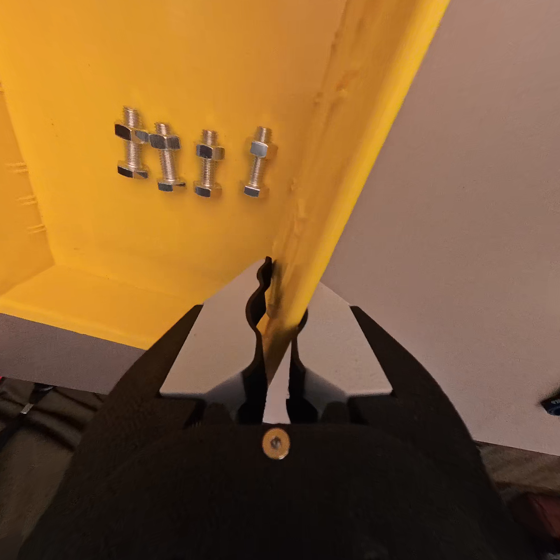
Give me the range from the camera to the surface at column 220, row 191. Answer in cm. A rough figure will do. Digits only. 16
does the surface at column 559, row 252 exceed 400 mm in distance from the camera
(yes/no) no
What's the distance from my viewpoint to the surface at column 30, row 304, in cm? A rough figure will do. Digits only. 18
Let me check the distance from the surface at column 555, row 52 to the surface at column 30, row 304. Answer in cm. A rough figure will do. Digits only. 35
